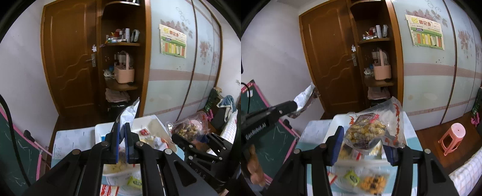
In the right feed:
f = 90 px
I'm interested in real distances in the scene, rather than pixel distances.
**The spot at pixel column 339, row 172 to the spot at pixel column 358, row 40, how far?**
approx 139.3 centimeters

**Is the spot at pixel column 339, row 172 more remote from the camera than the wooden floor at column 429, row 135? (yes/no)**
No

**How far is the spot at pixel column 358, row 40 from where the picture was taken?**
That's 106.4 centimeters.

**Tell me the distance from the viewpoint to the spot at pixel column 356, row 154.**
It's 32.0 centimeters away.

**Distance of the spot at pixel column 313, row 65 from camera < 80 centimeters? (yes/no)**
No

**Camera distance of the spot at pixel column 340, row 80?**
I'd say 143.0 centimeters.

